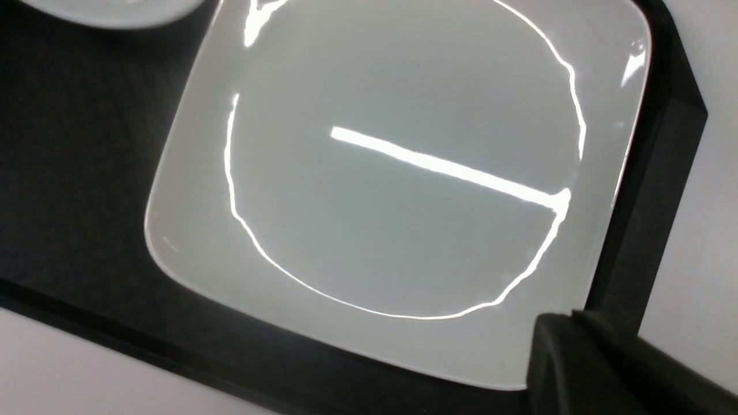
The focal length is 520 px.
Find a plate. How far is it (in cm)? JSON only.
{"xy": [390, 170], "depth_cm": 30.7}
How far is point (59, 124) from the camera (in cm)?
29.1
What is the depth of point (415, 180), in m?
0.31
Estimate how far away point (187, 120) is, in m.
0.30
